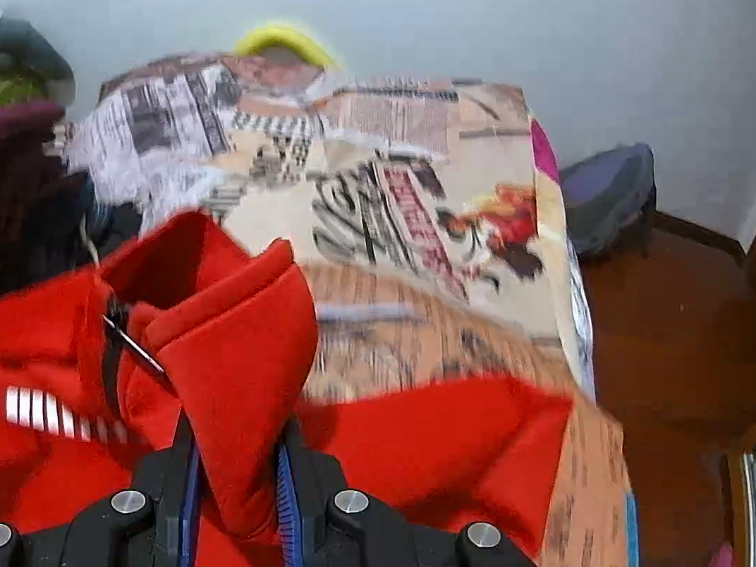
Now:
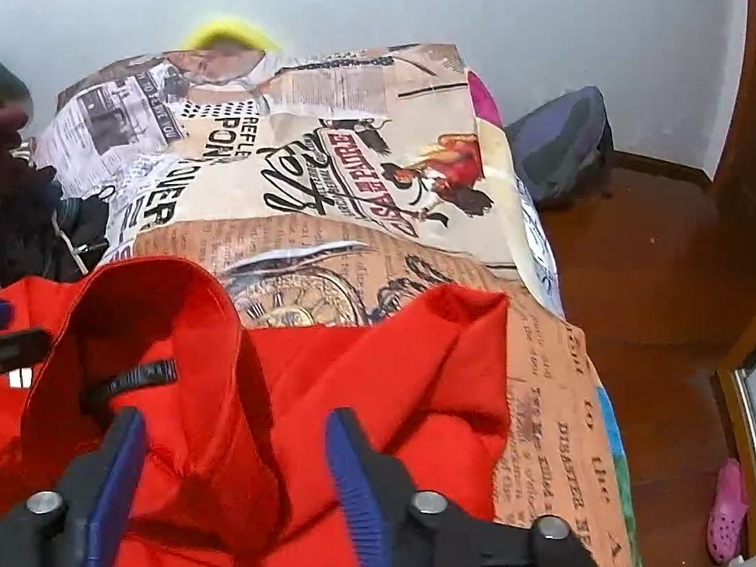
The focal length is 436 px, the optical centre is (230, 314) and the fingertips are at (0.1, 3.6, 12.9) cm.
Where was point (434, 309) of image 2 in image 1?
[488, 401]
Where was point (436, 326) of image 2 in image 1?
[487, 416]
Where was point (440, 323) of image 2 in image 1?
[492, 415]
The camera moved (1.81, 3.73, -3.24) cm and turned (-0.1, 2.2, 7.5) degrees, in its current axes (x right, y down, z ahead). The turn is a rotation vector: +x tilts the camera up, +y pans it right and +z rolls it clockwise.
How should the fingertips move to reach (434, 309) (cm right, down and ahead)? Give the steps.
Same point in image 1: (488, 401)
Lens distortion: too large to triangulate
Depth ≈ 22.4 cm
Right of the camera ≈ 11.4 cm
Down from the camera ≈ -0.3 cm
From the fingertips = (right, down, depth) - fingertips = (11.4, -0.3, 22.4) - (0.1, 3.6, 12.9) = (11.3, -3.9, 9.5) cm
Would closing now pinch that exact spot? no
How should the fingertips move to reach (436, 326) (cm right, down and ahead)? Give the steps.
Same point in image 1: (487, 416)
Lens distortion: too large to triangulate
Depth ≈ 21.8 cm
Right of the camera ≈ 11.2 cm
Down from the camera ≈ 0.6 cm
From the fingertips = (right, down, depth) - fingertips = (11.2, 0.6, 21.8) - (0.1, 3.6, 12.9) = (11.1, -3.0, 8.9) cm
Would closing now pinch that exact spot? no
